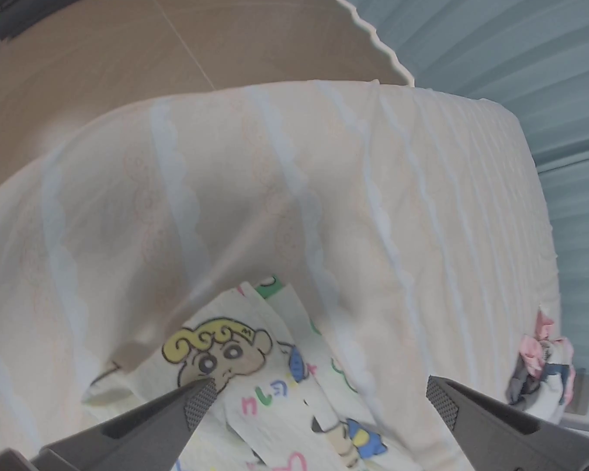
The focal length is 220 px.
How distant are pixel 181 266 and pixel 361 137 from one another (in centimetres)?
18.0

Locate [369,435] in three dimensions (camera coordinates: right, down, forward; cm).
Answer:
(4.7, 13.0, 10.6)

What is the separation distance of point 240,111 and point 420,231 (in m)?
0.193

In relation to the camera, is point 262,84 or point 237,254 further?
point 262,84

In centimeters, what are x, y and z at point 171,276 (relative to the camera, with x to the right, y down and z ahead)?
(-6.8, 2.1, 11.7)

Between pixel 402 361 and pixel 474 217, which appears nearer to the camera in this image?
pixel 402 361

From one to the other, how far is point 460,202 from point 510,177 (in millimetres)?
334

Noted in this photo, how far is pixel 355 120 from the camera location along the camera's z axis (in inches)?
7.88

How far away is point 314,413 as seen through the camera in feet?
0.331

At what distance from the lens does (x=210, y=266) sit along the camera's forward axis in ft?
0.414

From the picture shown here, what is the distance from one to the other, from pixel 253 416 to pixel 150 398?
51 mm

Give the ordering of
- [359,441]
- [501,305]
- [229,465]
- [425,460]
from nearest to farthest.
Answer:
1. [229,465]
2. [359,441]
3. [425,460]
4. [501,305]

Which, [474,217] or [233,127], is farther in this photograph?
[474,217]

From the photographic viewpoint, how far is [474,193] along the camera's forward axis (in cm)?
27.5

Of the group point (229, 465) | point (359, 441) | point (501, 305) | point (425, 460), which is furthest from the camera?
point (501, 305)

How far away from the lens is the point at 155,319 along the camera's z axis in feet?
0.353

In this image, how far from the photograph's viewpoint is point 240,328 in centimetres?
9.9

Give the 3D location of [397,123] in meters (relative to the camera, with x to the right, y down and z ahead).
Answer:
(0.112, -0.129, 0.229)

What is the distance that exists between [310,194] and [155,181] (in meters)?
0.100

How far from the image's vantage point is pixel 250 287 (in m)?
0.118

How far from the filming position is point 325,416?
10.1 centimetres

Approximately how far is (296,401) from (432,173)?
26.6 centimetres

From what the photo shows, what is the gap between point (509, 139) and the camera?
0.467 metres
